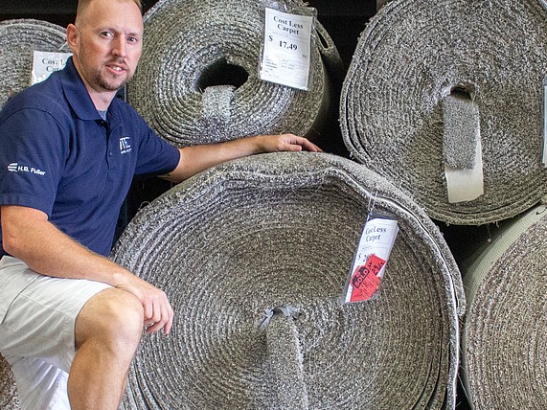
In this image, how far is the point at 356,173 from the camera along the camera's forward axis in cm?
127

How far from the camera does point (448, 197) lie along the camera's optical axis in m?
1.37

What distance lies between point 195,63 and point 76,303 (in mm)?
536

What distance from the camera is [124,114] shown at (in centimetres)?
135

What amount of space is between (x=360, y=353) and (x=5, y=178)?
68 centimetres

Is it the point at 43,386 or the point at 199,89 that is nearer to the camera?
the point at 43,386

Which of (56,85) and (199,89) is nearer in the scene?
(56,85)

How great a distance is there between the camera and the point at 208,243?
1.38 m

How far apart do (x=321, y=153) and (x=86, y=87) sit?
411 millimetres

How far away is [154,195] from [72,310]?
719 millimetres

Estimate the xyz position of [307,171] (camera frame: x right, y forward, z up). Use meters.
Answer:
(0.06, 1.27, 0.05)

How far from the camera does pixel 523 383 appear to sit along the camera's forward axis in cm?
131

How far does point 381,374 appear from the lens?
138cm

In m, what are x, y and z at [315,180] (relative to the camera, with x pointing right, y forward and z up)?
(0.07, 1.27, 0.04)

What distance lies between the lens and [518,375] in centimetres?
131

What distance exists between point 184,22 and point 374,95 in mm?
378

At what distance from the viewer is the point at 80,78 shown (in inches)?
51.0

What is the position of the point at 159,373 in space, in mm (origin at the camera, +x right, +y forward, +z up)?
(-210, 1407, -311)

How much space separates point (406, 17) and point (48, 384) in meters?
0.90

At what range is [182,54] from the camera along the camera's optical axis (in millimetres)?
1430
